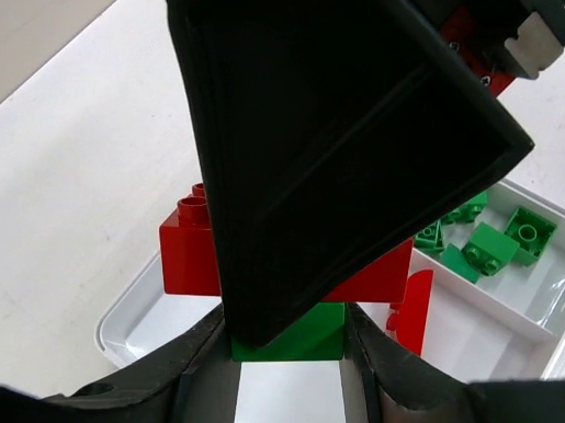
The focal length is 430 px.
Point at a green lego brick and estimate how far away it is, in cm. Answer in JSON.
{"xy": [528, 227], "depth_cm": 32.0}
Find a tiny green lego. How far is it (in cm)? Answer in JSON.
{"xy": [489, 250], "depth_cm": 30.5}
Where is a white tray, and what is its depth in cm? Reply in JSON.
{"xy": [498, 329], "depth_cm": 31.9}
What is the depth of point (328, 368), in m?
0.316
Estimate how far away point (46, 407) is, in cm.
4.2
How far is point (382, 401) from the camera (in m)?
0.063
